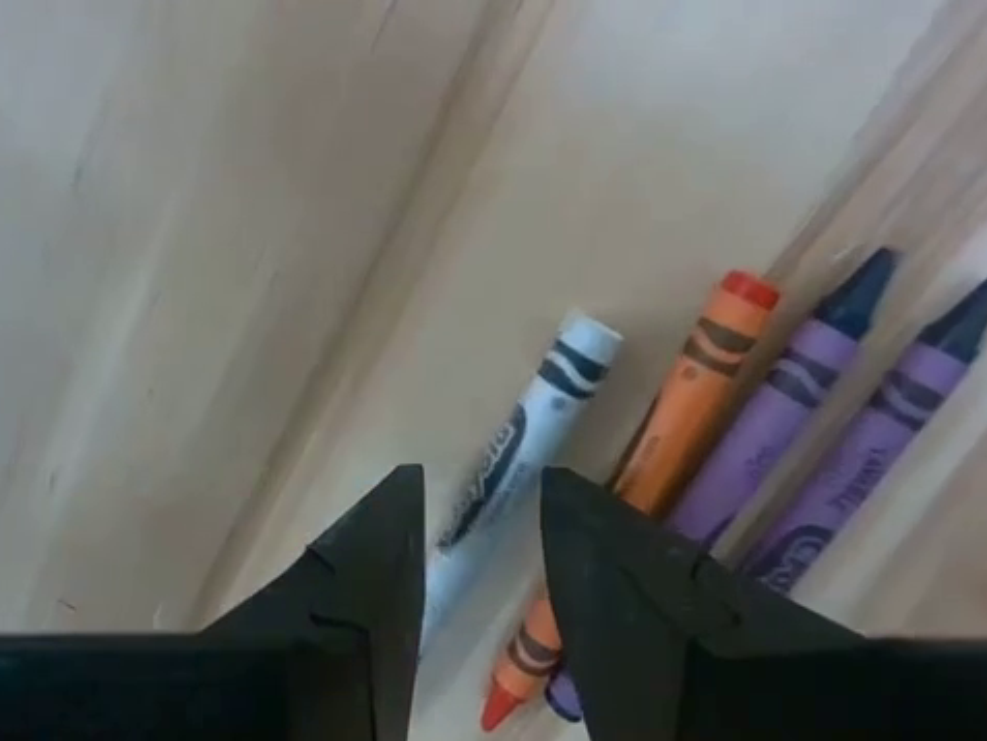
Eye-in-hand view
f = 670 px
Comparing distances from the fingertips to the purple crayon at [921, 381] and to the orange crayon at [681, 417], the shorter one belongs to the orange crayon.
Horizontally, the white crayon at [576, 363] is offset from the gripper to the right.
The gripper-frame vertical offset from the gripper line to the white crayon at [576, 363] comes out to 2 centimeters up.
